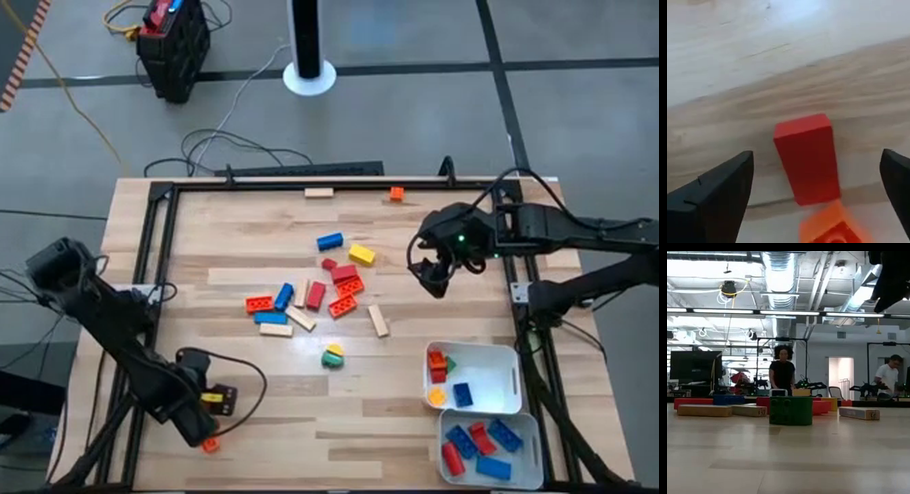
Looking through the camera, the red block @ column 807, row 165 is about 13 cm away.
